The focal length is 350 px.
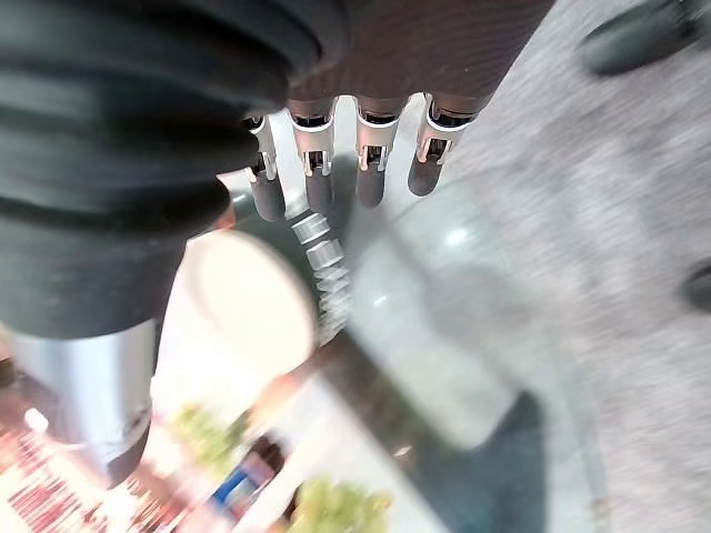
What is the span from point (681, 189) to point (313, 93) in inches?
24.67

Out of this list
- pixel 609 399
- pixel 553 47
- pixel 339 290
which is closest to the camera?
pixel 339 290

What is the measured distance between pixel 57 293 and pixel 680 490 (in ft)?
3.289

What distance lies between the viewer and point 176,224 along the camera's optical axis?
58 millimetres

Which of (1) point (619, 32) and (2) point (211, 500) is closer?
(1) point (619, 32)

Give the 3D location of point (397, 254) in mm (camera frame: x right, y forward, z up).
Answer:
(127, 761, 66)

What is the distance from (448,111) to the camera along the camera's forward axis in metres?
0.103

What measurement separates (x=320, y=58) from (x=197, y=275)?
0.424m

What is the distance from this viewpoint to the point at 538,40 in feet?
1.615

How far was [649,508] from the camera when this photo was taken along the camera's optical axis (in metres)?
0.704

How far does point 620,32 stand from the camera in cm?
42.6

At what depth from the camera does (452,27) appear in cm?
6.3

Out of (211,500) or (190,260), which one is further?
(211,500)

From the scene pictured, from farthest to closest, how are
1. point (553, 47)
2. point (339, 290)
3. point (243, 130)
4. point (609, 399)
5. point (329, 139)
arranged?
point (609, 399)
point (553, 47)
point (339, 290)
point (329, 139)
point (243, 130)

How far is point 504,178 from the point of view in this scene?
58.5 cm

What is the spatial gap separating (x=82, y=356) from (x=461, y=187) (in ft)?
2.121

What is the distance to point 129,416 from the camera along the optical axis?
3.96 inches

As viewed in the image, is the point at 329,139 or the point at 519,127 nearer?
the point at 329,139

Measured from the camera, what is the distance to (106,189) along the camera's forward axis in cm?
4.7

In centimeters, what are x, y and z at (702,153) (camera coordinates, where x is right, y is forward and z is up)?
(48.2, 45.4, 17.5)

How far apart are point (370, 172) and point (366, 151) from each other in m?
0.011

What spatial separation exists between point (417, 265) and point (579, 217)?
0.295 m

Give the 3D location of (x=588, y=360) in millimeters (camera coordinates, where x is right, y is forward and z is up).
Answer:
(458, 646, -139)
